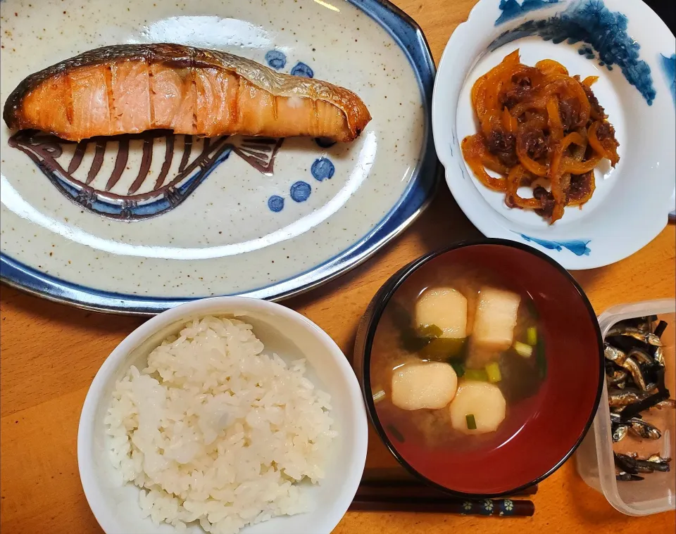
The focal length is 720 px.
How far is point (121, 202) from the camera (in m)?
0.362
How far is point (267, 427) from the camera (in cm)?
32.1
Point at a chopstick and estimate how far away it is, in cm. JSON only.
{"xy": [432, 499], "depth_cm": 36.7}
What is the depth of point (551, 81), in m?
0.372
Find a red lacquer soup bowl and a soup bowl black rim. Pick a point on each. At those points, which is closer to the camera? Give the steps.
Red lacquer soup bowl: pixel (527, 416), depth: about 35.5 cm
Soup bowl black rim: pixel (373, 326), depth: about 32.3 cm
Comparison: 32.3 < 35.5
Answer: soup bowl black rim
